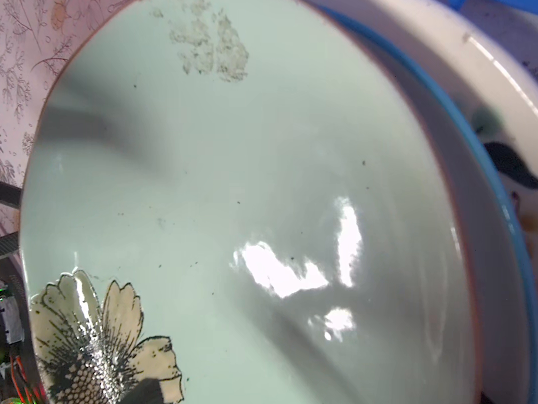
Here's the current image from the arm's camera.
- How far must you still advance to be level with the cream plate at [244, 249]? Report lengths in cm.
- 4.5 cm.
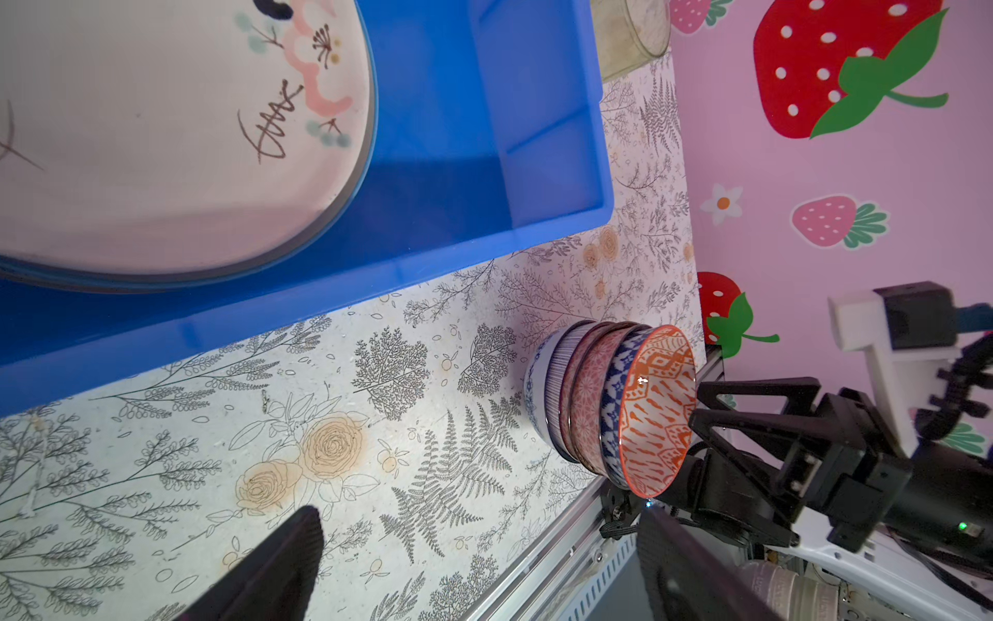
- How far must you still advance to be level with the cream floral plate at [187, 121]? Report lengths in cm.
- 12.0 cm.
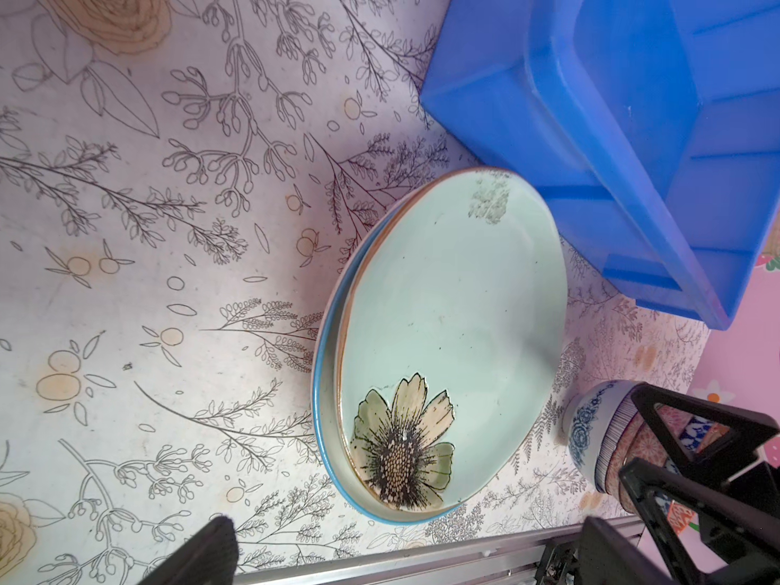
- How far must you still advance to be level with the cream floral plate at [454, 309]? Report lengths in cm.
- 14.5 cm.
